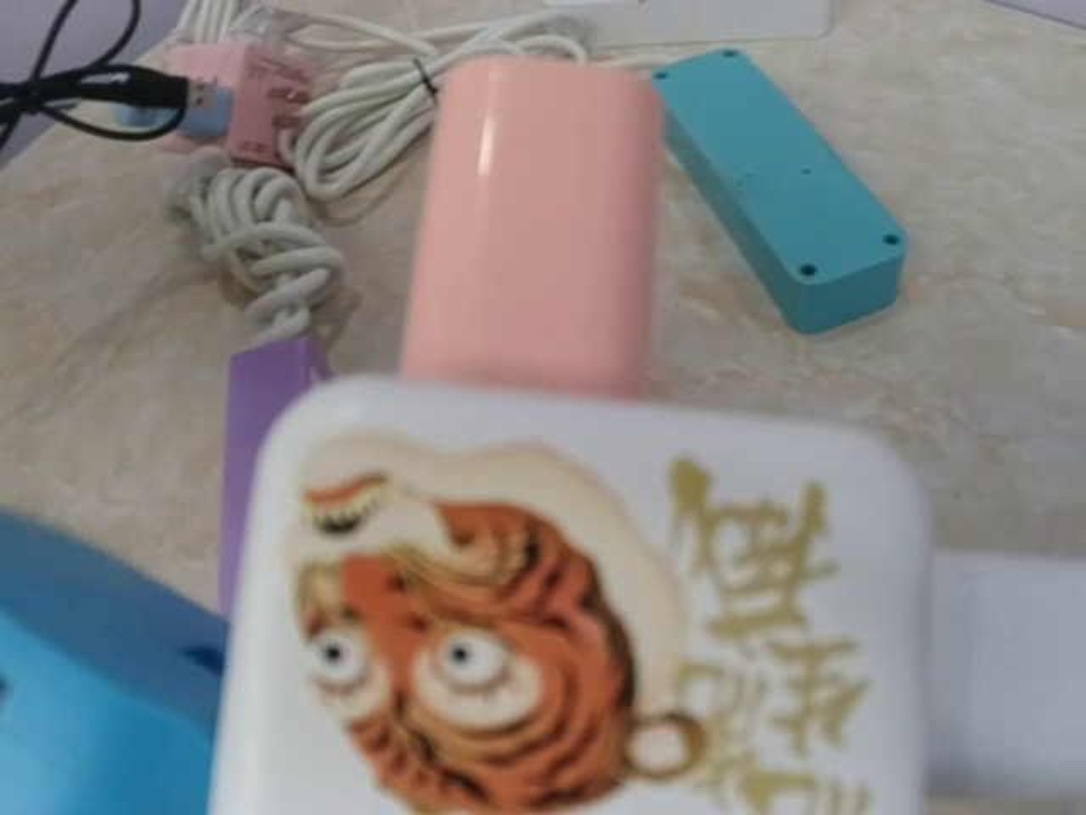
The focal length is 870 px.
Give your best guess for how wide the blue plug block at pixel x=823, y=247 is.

5.5 centimeters

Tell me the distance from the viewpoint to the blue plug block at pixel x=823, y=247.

31.5 centimeters

